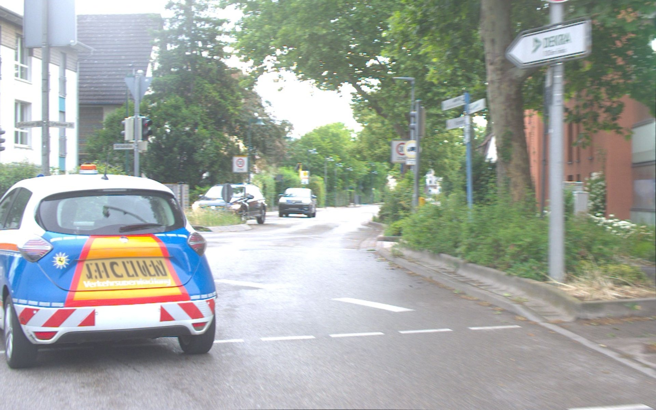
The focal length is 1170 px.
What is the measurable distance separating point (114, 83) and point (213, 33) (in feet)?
21.8

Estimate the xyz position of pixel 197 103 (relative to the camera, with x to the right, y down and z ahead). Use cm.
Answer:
(-712, -538, 6491)

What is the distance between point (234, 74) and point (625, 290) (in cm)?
5415

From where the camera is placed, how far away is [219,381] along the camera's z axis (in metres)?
8.98

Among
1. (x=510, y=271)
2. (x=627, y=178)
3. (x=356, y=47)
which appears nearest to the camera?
(x=510, y=271)

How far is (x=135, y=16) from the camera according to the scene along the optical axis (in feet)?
232

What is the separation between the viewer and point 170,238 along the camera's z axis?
910cm

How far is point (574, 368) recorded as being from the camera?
9.08 meters

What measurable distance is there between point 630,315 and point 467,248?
16.5 ft

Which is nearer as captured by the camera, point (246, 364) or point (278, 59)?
point (246, 364)

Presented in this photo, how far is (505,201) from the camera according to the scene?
16473 millimetres

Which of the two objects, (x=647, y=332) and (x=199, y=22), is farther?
(x=199, y=22)

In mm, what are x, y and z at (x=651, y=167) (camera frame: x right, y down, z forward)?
(11473, -1164, 41215)

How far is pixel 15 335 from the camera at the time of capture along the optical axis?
32.3 feet

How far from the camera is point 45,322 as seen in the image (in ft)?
28.5

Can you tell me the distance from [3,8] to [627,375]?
4088 centimetres

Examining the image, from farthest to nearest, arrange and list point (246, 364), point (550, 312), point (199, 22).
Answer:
point (199, 22) > point (550, 312) > point (246, 364)

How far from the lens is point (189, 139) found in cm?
6177

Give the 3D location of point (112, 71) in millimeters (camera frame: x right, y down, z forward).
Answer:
(-12210, -7360, 67139)

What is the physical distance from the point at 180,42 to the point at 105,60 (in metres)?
5.05

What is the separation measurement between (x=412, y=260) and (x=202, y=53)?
47.9 metres

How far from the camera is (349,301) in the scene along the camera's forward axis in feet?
45.2

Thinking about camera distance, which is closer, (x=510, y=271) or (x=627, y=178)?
(x=510, y=271)
